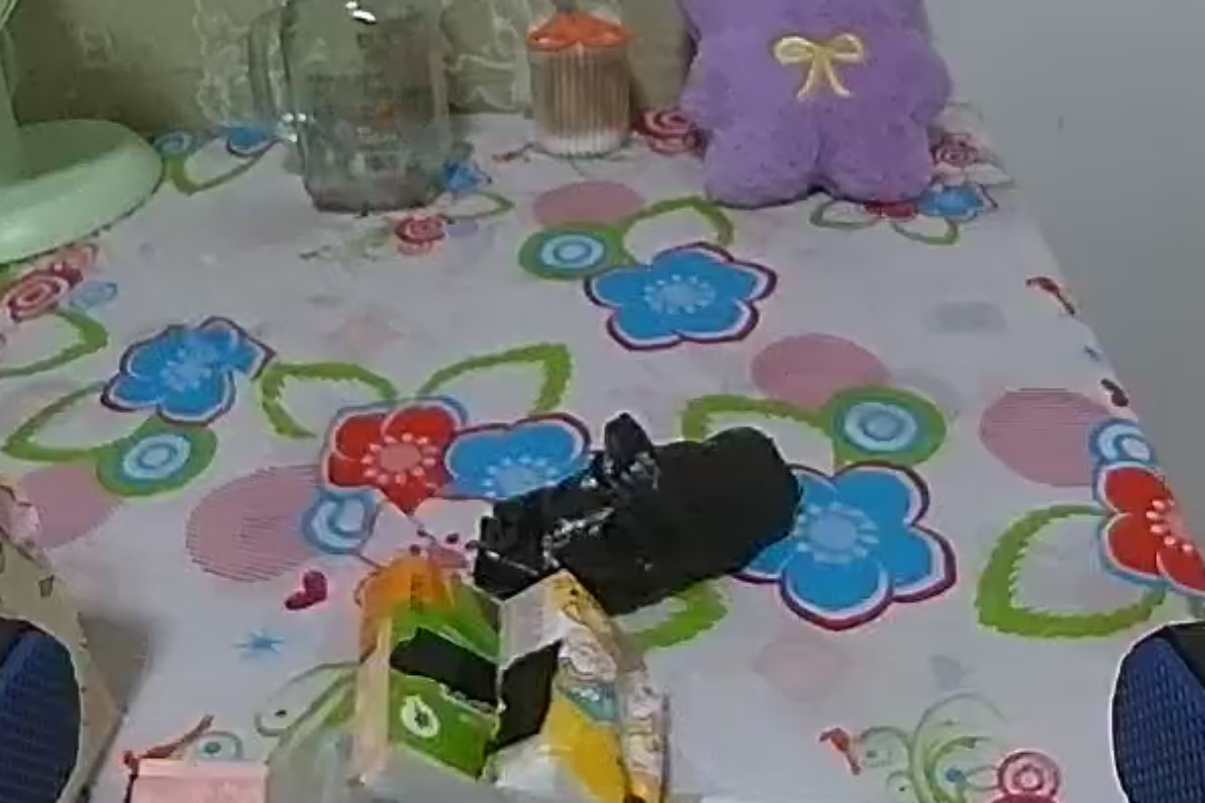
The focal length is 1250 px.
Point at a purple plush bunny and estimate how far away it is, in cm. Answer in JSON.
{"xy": [823, 81], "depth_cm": 61.0}
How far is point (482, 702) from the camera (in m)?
0.307
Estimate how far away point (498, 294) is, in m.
0.572
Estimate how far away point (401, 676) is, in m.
0.300
